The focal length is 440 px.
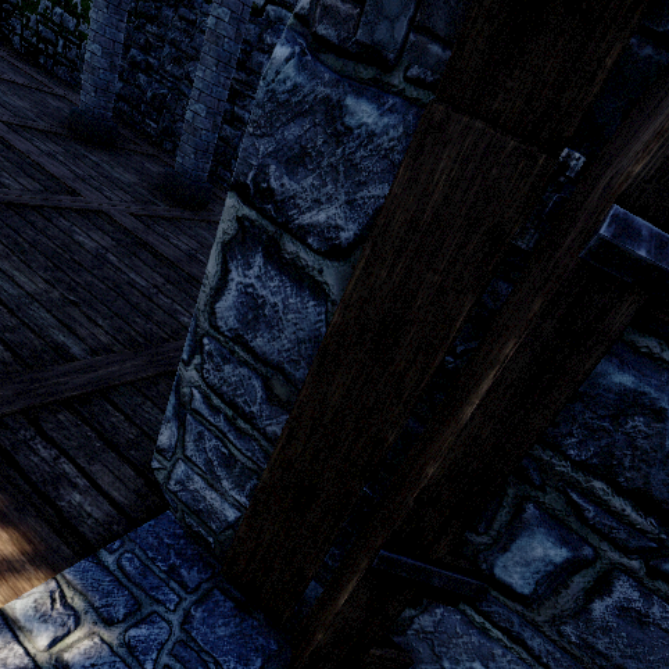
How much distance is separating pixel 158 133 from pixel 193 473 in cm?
1008

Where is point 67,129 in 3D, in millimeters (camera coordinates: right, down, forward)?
(-4516, -3441, 8384)

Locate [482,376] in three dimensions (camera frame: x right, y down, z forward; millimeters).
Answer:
(408, 120, 1179)

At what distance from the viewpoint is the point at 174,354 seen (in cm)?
375

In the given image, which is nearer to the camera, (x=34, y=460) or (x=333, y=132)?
(x=333, y=132)

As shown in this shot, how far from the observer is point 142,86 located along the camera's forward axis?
35.4 feet

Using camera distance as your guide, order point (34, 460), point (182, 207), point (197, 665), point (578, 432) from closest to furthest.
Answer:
1. point (578, 432)
2. point (197, 665)
3. point (34, 460)
4. point (182, 207)

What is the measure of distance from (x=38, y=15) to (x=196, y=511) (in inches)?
602

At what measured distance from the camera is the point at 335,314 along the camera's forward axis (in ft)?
5.22

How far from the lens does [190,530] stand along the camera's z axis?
7.48 feet

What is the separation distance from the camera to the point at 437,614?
1.57 m

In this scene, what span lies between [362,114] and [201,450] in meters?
1.57

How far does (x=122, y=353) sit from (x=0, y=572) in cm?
183

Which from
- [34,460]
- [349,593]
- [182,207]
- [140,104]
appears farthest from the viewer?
[140,104]

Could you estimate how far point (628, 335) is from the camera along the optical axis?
1131mm

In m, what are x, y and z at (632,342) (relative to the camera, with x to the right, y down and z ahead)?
(0.80, 0.02, 1.13)

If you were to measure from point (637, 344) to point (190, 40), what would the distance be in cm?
1119

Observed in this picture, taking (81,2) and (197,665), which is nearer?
(197,665)

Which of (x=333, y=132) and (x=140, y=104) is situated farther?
(x=140, y=104)

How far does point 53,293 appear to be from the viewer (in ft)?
12.9

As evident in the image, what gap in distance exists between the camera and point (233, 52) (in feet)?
22.4

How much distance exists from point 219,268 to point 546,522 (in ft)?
5.00

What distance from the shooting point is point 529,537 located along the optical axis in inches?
52.9
